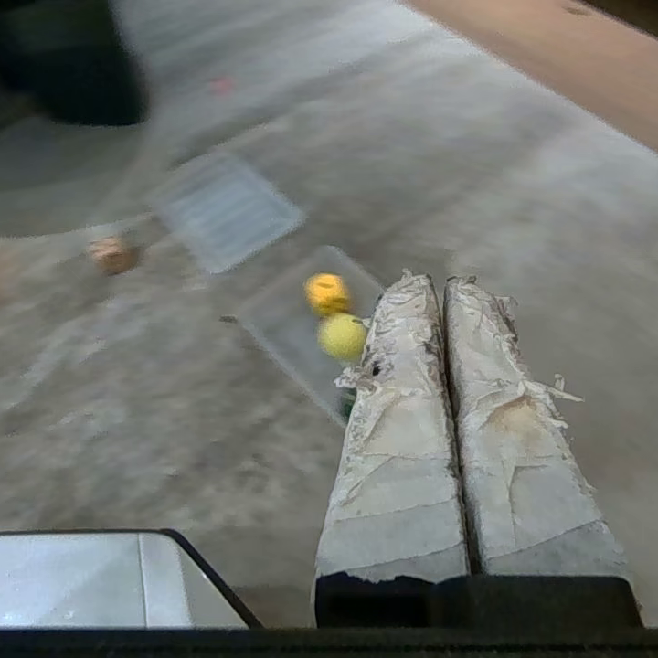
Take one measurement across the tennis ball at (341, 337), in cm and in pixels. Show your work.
Actual size ~ 6.3 cm
Opposite edges: (335, 358), (348, 315)
Size in the image = sqrt((348 - 335)**2 + (358 - 315)**2) = 45 px
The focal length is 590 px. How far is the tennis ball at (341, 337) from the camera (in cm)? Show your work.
Distance from the camera = focal length * actual size / size in the image = 590 * 6.3 / 45 = 82.6 cm
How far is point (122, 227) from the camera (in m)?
1.072
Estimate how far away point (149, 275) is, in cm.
99.6
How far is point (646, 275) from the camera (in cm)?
91.1
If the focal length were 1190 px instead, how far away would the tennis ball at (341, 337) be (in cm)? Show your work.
Distance from the camera = focal length * actual size / size in the image = 1190 * 6.3 / 45 = 166.6 cm
